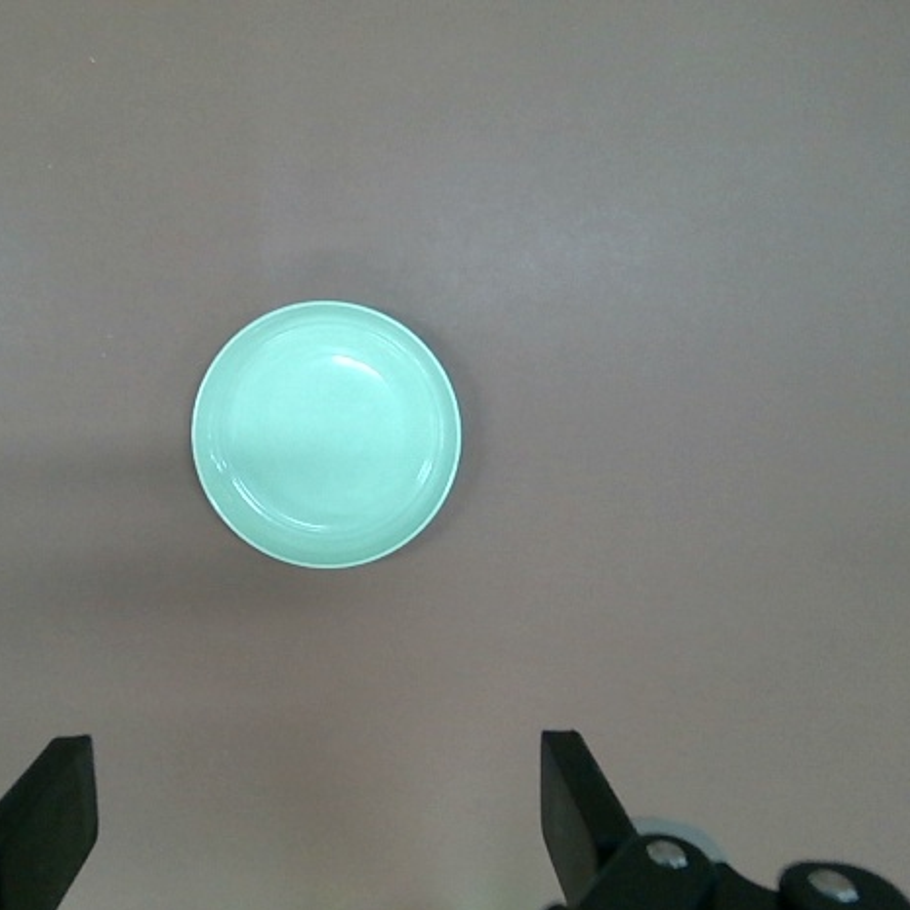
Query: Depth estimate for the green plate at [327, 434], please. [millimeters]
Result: 575
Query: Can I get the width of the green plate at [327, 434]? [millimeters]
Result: 197
